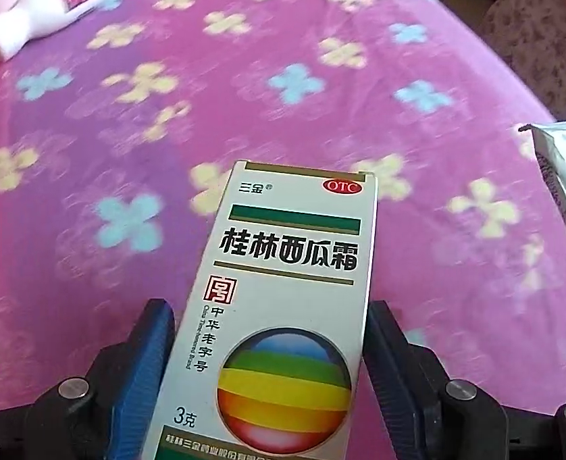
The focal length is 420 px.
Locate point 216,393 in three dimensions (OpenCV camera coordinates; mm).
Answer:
(-16, 41, 98)

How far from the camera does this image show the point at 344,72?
0.941 ft

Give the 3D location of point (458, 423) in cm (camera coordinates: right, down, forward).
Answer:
(3.5, 3.9, 7.2)

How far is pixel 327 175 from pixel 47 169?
0.171m

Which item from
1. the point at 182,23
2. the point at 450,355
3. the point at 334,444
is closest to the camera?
the point at 334,444

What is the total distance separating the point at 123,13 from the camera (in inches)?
12.06

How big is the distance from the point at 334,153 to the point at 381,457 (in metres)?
0.167

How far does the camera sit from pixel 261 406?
9.6 cm

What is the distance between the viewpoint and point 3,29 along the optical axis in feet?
0.782

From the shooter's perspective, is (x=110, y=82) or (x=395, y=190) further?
(x=110, y=82)

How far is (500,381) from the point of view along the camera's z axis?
0.584ft

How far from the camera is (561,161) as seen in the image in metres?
0.142

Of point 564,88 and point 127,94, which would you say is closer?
point 127,94

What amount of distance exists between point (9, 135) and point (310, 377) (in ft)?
0.796

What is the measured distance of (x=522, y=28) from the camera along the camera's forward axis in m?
0.779

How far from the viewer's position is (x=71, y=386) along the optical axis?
0.250 feet

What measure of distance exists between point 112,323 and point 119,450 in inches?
4.49
